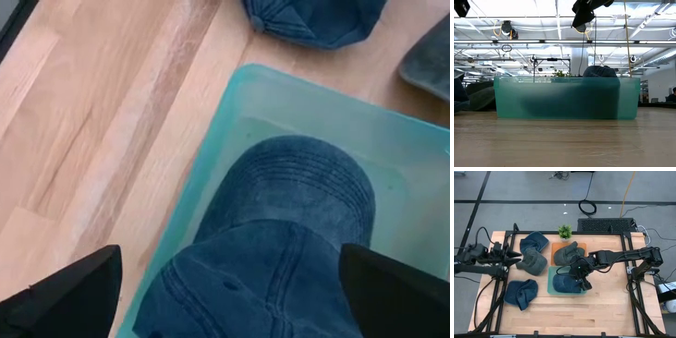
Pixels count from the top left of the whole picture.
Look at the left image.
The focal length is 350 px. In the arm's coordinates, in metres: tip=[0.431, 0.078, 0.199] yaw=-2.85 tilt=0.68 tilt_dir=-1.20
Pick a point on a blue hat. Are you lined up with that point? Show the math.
Blue hat: pixel (275, 272)
Going straight down, the gripper lands at: (222, 285)
Error right in the picture ≈ 0.036 m
Error up in the picture ≈ 0.011 m
Picture right, in the arm's axes = (cos(yaw), sin(yaw)) = (cos(-2.85), sin(-2.85)) = (-0.958, -0.287)
Picture up, in the arm's axes = (-sin(yaw), cos(yaw)) = (0.287, -0.958)
Move = error right × picture right + error up × picture up = 0.036 × (-0.958, -0.287) + 0.011 × (0.287, -0.958) = (-0.031, -0.021) m
Goal = tip + move = (0.431, 0.078) + (-0.031, -0.021) = (0.400, 0.057) m
Length of the move = √((-0.031)² + (-0.021)²) = 0.037 m
Lined up (within 0.02 m)? 0.037 ≥ 0.02, so no
